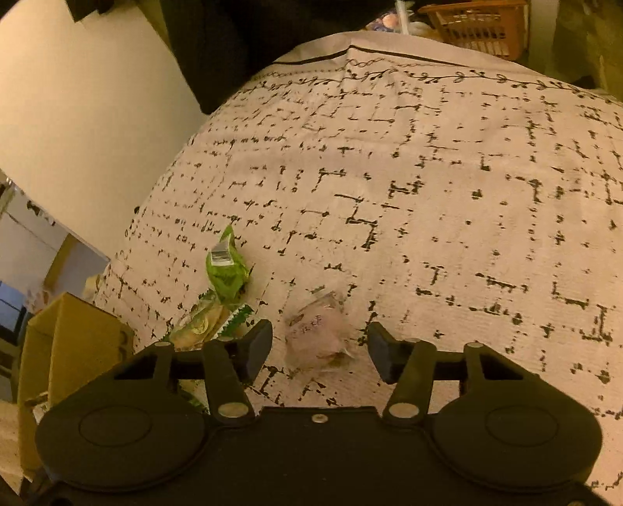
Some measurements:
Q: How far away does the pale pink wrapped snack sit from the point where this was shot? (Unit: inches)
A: Approx. 6 inches
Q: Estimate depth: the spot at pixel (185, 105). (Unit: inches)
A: Approx. 45 inches
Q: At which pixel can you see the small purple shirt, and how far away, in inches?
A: No small purple shirt in view, so I can't say.
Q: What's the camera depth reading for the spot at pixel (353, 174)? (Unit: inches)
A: Approx. 9 inches
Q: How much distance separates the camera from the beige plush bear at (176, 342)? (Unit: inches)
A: I'd need a view that shows the beige plush bear, and this one doesn't.
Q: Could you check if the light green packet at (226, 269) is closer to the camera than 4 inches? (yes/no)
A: No
